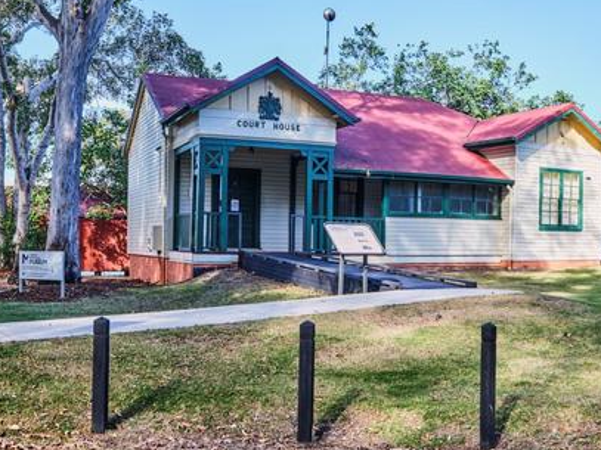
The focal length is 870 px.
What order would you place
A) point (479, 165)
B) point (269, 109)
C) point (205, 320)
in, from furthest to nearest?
point (479, 165)
point (269, 109)
point (205, 320)

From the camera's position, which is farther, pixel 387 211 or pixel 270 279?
pixel 387 211

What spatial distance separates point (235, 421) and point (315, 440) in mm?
888

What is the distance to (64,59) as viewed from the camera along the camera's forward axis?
23872 millimetres

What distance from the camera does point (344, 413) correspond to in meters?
8.71

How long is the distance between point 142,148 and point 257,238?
5878 mm

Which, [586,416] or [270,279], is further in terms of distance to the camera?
[270,279]

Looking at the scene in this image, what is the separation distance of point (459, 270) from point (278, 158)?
20.9 ft

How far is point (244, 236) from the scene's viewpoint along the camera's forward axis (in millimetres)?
24153

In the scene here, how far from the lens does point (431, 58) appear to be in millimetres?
44358

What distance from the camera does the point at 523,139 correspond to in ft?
86.6

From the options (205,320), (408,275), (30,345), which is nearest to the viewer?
(30,345)

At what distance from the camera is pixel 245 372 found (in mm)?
9881

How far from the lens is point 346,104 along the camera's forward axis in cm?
2919

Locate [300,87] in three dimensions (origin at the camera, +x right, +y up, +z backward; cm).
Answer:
(0, 354, -2234)

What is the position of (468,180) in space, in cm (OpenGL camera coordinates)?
(501, 132, -2576)

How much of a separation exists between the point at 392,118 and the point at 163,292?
12.4 m

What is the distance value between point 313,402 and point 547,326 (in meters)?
4.59

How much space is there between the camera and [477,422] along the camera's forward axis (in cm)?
843

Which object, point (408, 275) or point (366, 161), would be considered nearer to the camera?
point (408, 275)

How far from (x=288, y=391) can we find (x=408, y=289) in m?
6.15

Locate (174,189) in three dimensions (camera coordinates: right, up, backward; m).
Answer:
(-3.40, 0.97, -23.76)

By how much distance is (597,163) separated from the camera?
28.0m
